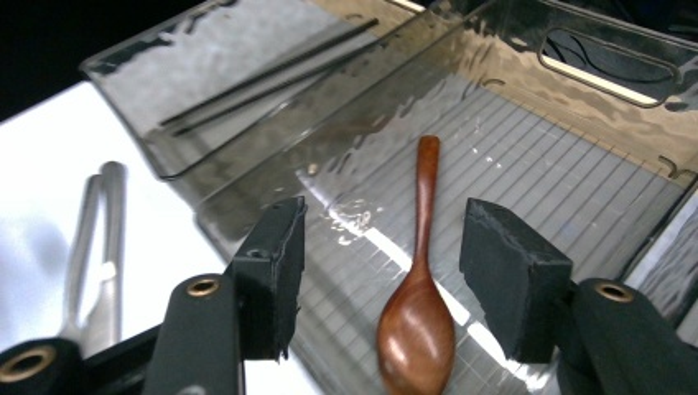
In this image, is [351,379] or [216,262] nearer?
[351,379]

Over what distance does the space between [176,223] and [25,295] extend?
113mm

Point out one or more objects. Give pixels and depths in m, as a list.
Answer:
- brown wooden spoon (420, 321): 0.188 m

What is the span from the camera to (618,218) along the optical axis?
0.219m

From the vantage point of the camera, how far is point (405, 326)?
18.7cm

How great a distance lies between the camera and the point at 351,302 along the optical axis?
214mm

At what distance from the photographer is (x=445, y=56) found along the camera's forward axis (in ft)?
0.796

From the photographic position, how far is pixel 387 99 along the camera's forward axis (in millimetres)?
226

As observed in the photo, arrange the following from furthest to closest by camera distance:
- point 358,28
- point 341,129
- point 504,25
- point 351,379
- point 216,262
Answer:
point 358,28 > point 504,25 > point 216,262 > point 341,129 > point 351,379

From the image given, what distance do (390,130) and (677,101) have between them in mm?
172

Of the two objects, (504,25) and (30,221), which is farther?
(30,221)

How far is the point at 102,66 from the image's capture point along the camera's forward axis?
0.869ft

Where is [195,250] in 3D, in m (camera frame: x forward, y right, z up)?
(0.250, -0.108, -0.038)

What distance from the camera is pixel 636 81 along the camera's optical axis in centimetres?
22.5

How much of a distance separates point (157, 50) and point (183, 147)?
7.9cm

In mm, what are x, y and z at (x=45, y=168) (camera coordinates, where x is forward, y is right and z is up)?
(322, -275, 26)

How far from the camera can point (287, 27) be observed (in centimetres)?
35.4

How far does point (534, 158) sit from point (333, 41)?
226 mm
